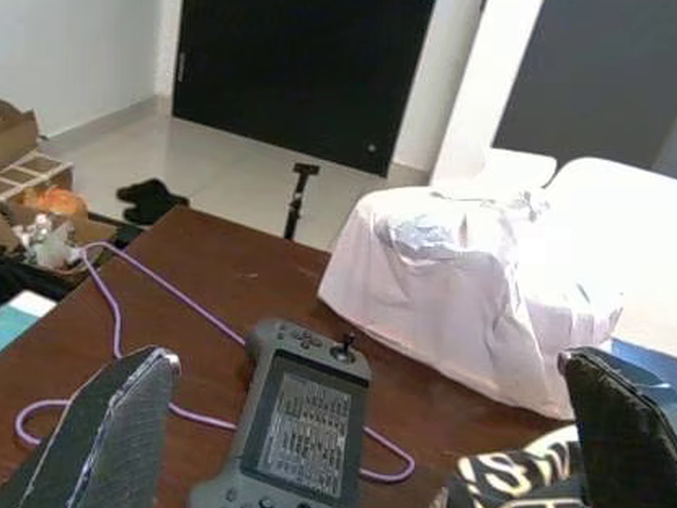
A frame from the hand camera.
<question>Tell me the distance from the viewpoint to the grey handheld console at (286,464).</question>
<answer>Estimated at 38.1 cm.</answer>
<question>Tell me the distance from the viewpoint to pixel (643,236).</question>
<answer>Estimated at 107.1 cm.</answer>
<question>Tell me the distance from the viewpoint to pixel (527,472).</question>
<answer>Estimated at 31.8 cm.</answer>
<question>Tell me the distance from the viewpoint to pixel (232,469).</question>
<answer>Estimated at 36.6 cm.</answer>
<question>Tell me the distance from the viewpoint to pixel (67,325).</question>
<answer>Estimated at 48.4 cm.</answer>
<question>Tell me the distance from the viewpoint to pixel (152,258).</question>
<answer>Estimated at 61.3 cm.</answer>
